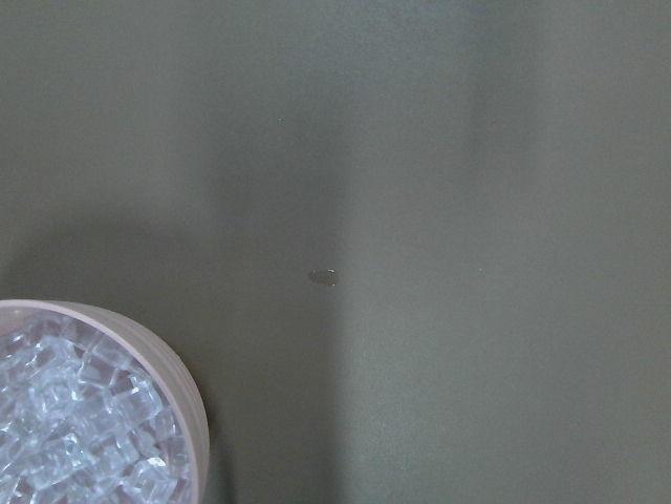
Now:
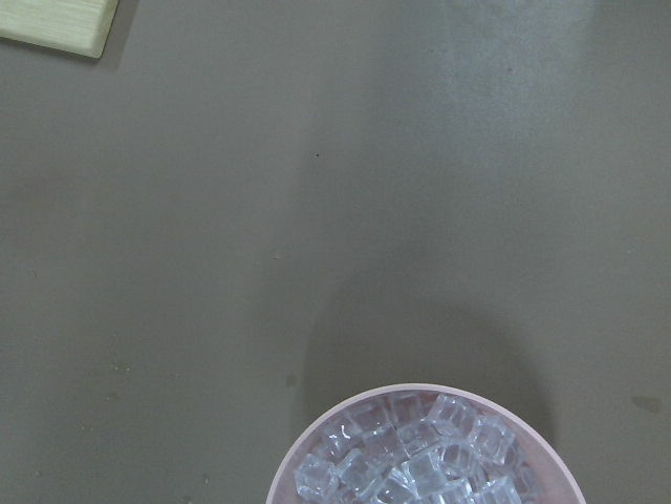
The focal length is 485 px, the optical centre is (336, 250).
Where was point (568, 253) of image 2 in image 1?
[219, 133]
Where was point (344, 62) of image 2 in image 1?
out of view
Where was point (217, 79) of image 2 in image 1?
out of view
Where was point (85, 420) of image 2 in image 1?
out of view
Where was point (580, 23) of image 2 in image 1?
out of view
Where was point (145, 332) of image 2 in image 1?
out of view
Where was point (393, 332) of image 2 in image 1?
[63, 254]
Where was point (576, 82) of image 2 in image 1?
out of view
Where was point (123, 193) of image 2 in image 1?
out of view
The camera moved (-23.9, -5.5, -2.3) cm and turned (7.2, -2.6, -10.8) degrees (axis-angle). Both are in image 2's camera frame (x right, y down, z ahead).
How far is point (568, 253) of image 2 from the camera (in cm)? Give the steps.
In image 1: (219, 133)
Lens distortion: small
Without the rotation = (219, 133) rotated by (-7.2, 2.6, 10.8) degrees = (262, 179)
Parallax in x = 262 − 568 = -306 px
Pixels from centre = 262 − 336 = -74 px
Depth = (focal length × move right − pixels from centre × move ahead) ÷ parallax = (485 × (-23.9) − (-74) × (-2.3)) ÷ (-306) = (-11591.5 − 170.2) ÷ (-306) = -11761.7 ÷ (-306) = 38.4 cm
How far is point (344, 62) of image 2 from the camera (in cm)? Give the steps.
In image 1: out of view, so can't triangulate
Depth ≈ 42.2 cm
